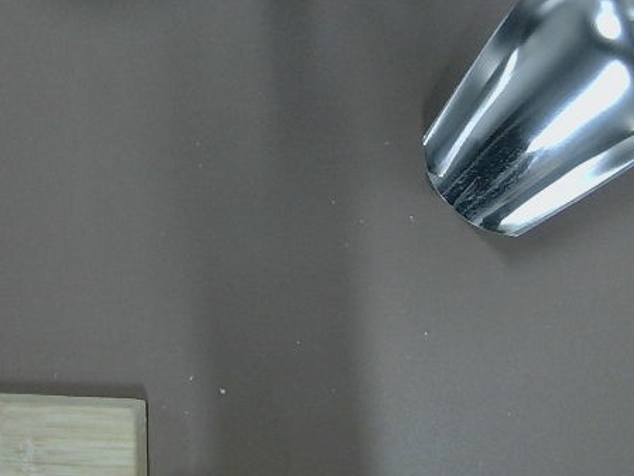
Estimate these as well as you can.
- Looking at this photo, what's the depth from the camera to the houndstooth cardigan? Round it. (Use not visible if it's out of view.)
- not visible
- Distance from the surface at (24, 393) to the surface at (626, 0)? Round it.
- 39 cm
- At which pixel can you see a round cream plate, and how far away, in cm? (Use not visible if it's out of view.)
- not visible
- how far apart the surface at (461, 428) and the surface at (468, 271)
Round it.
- 9 cm
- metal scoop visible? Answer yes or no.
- yes
